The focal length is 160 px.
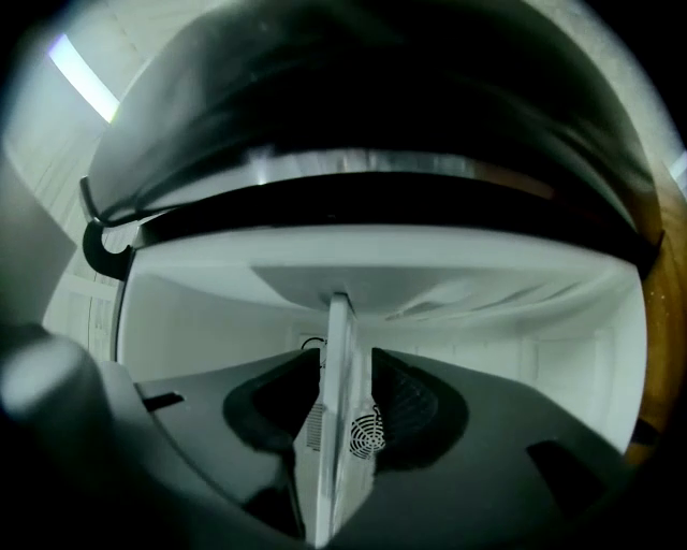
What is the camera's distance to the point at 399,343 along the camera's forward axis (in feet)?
0.763
